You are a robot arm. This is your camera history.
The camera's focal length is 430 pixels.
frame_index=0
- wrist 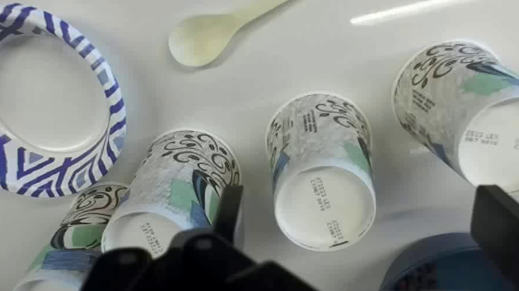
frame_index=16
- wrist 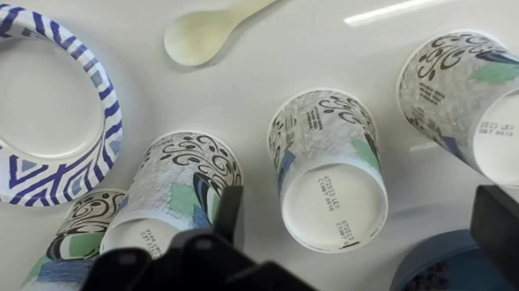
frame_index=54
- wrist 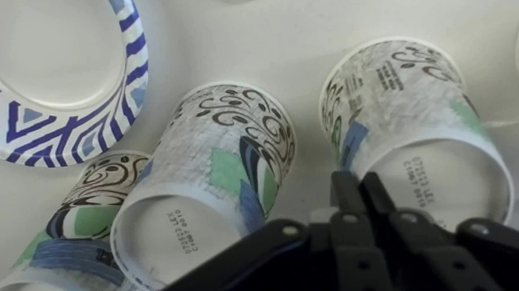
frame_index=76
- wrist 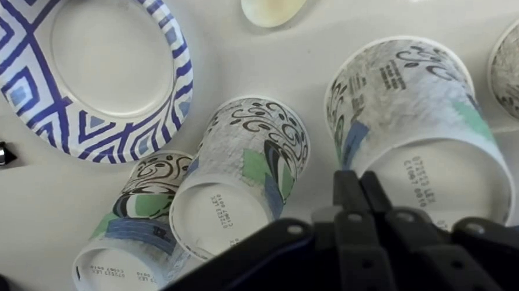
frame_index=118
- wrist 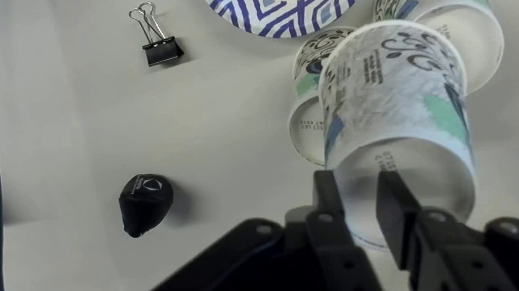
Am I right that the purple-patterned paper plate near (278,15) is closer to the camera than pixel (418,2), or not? No.
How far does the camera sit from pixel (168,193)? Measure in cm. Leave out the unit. 49.3
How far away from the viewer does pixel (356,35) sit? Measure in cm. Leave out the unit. 25.0
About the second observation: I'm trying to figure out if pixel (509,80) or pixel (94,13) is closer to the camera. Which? pixel (509,80)
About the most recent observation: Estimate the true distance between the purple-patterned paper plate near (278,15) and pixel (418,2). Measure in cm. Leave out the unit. 12.7
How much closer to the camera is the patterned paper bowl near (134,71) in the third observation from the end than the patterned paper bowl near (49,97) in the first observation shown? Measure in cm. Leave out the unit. 12.3
